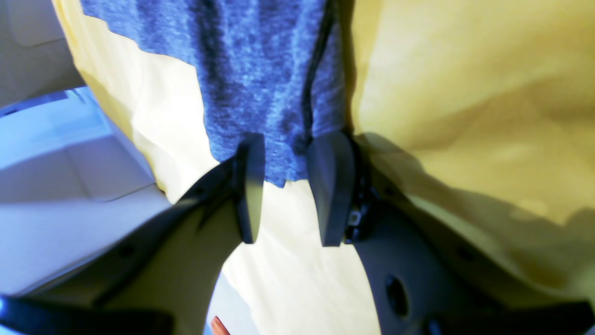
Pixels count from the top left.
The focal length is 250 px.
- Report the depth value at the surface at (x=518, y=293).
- Approximately 1.9 in.
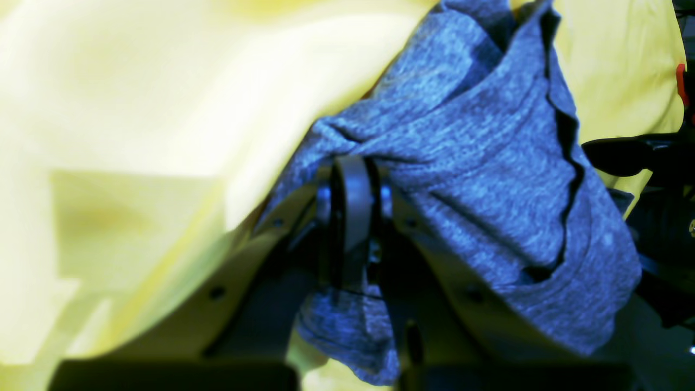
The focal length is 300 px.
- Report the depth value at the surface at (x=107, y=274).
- Approximately 3.9 in.
